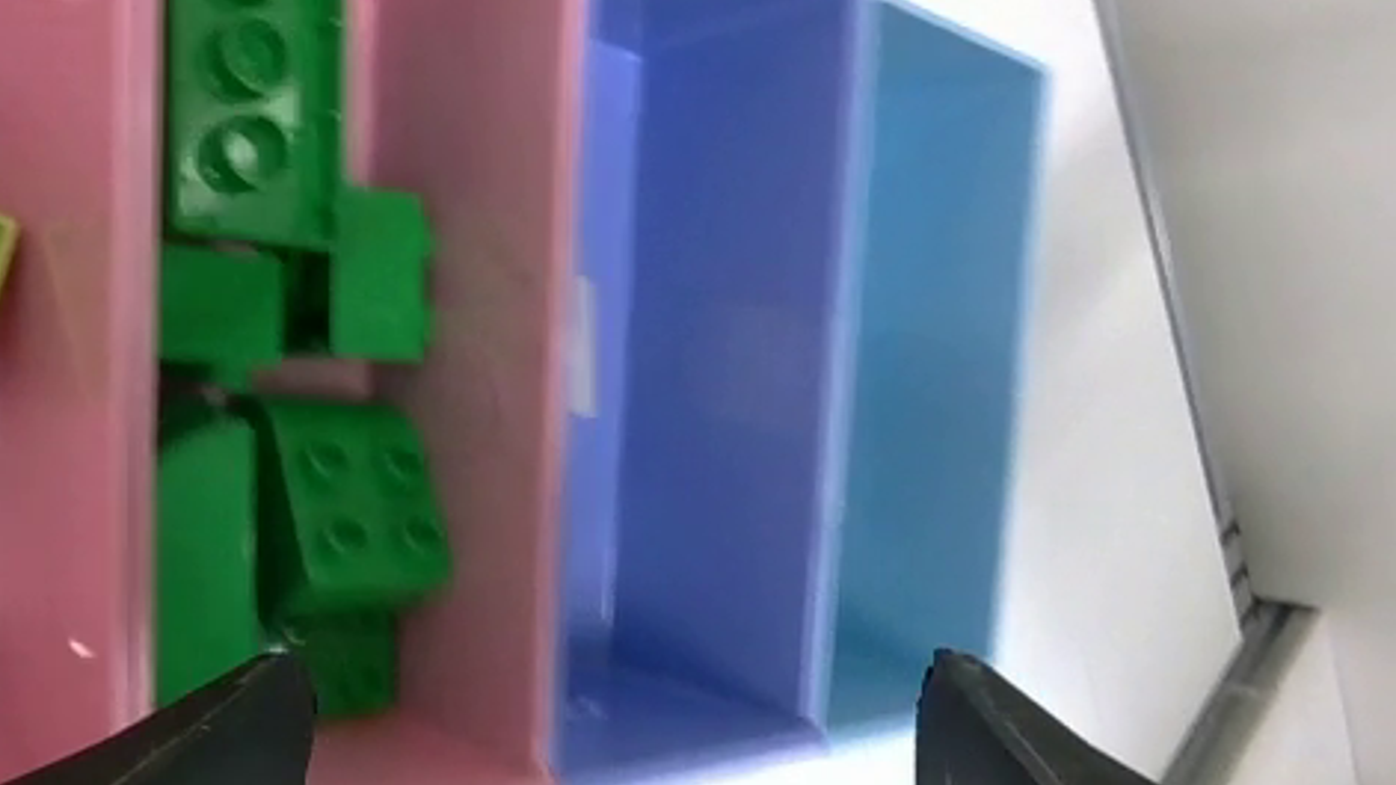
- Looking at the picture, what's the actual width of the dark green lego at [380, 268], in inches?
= 0.7
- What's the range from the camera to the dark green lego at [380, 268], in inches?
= 8.7
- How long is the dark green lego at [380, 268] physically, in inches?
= 1.2
